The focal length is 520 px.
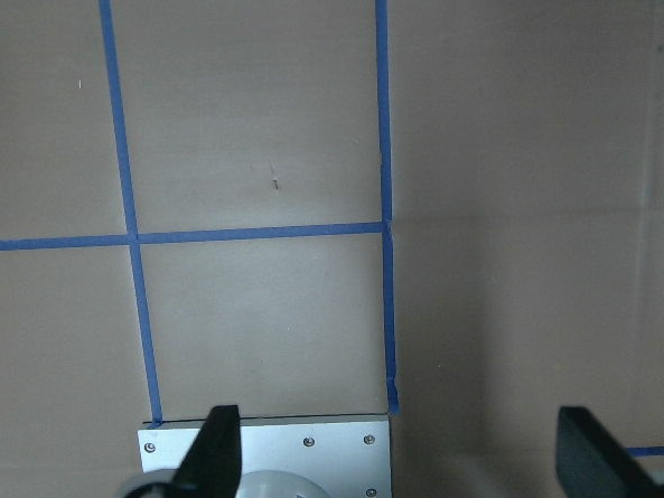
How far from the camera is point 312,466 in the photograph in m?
0.520

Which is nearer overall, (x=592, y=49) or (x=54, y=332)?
(x=592, y=49)

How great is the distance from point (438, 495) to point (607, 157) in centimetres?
37.2

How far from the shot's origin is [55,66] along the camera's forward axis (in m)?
0.469

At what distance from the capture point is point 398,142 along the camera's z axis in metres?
0.470

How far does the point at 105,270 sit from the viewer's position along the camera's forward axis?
505 mm

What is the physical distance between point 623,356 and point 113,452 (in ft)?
1.705

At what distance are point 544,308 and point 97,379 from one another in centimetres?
44.4

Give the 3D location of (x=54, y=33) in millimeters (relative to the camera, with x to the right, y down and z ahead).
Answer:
(-242, -189, 463)

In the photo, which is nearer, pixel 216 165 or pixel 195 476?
pixel 195 476

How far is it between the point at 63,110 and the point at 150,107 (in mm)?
79

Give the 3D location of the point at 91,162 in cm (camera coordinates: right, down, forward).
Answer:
(-21.9, -7.9, 48.5)

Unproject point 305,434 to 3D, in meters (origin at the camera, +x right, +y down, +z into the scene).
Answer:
(-0.026, 0.182, 0.514)

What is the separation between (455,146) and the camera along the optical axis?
468mm

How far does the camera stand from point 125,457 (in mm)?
543

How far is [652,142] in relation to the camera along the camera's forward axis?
459mm

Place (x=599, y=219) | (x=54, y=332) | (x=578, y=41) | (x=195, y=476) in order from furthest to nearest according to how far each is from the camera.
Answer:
(x=54, y=332)
(x=599, y=219)
(x=578, y=41)
(x=195, y=476)

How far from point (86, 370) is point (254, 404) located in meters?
0.170

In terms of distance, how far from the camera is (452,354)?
506 mm

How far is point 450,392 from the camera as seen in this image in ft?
1.685

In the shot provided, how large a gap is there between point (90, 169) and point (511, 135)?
0.384 metres

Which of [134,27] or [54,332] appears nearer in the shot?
[134,27]

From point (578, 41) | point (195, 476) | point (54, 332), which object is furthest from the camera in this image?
point (54, 332)
